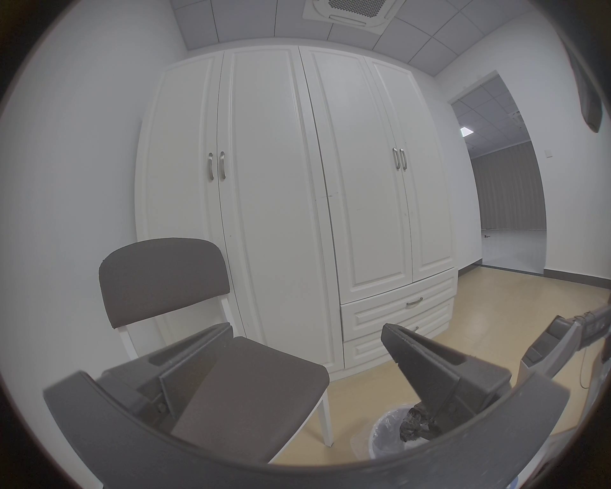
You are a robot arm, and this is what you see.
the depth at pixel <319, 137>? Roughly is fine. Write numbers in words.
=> Sixty centimetres.
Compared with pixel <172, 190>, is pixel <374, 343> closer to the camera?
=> Nope.
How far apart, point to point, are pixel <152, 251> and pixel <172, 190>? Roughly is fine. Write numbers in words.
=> Twenty-nine centimetres.
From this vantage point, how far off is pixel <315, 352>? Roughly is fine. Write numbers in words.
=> Sixty-five centimetres.
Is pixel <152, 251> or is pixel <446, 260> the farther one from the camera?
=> Pixel <446, 260>.
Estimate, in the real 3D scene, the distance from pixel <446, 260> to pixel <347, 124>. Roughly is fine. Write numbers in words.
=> Eighty-nine centimetres.
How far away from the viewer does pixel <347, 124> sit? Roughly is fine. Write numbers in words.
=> Sixty-one centimetres.
